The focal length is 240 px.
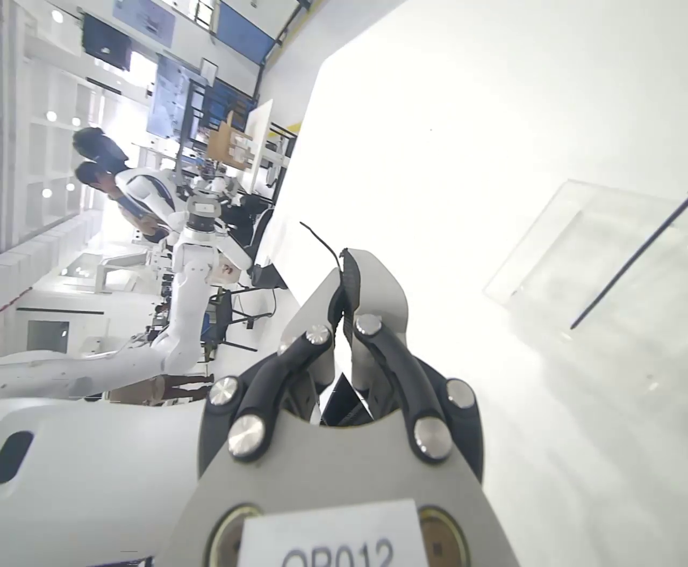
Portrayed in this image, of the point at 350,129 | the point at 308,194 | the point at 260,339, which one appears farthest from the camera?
the point at 260,339

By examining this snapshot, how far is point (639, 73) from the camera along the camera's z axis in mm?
166

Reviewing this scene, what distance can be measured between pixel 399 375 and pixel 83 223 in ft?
20.611

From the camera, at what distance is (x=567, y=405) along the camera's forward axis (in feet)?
0.546

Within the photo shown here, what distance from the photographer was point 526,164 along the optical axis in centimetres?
21.7

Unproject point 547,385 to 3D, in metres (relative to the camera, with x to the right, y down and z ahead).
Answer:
(0.139, 0.088, 0.177)

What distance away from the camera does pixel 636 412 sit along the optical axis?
0.142 meters

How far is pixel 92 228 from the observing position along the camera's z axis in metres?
4.167

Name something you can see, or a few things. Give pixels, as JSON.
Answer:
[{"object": "clear holder", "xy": [580, 252]}]

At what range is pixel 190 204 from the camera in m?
0.628

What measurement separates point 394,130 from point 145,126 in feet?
18.063

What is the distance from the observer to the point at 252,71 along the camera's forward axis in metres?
4.189

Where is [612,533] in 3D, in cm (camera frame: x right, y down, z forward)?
(15.0, 15.9, 13.8)

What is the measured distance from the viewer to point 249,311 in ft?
10.067

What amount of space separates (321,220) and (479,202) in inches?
14.07

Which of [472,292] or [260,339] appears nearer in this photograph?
[472,292]

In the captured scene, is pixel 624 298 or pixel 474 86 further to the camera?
pixel 474 86

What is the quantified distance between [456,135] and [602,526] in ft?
1.128
